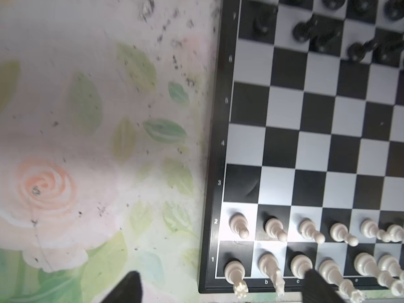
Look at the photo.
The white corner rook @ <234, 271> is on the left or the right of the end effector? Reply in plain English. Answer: Right, I think.
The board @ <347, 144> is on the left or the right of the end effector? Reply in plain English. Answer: Right, I think.
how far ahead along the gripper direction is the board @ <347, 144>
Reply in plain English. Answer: Estimated 5.1 inches.
